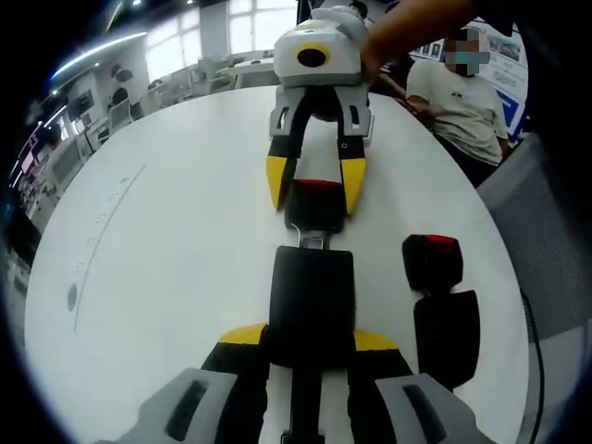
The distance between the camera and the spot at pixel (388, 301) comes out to 13.7 centimetres.
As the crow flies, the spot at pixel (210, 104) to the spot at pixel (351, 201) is 52.0 centimetres.
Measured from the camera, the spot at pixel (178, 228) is 17.1 centimetres away.
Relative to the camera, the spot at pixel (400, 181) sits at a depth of 21.8 centimetres.
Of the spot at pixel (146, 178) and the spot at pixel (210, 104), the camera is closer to the spot at pixel (146, 178).
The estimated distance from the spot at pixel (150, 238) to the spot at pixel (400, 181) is 30.1 centimetres.
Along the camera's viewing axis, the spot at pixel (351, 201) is 16.4 centimetres out.
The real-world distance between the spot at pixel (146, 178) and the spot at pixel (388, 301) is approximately 35.8 centimetres.
